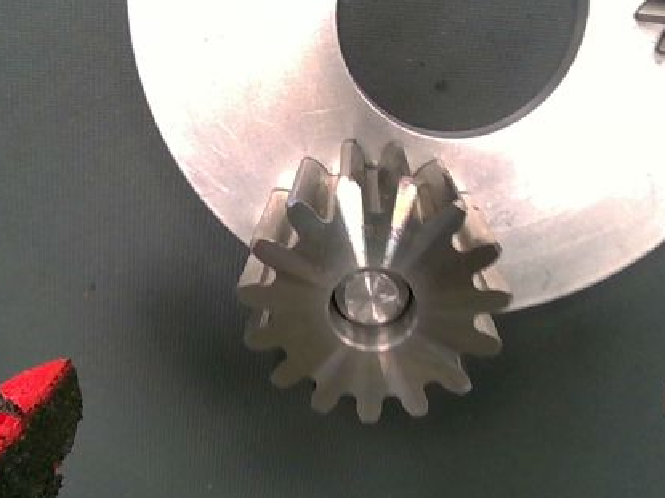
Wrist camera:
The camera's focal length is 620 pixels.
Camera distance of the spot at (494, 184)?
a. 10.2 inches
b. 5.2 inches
b

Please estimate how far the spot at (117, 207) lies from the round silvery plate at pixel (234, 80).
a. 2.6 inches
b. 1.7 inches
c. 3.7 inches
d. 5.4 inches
b

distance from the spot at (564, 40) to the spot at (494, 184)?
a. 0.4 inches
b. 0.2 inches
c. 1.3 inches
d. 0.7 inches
c

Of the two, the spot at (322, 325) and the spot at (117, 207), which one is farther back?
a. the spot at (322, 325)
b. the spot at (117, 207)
b

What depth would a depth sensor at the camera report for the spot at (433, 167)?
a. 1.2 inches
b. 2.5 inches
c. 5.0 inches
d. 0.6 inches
c

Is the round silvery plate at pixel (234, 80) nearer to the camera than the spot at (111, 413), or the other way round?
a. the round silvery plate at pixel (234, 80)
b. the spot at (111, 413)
a

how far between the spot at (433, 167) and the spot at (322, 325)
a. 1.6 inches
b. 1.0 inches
a

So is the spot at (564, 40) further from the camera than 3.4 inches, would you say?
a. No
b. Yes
b

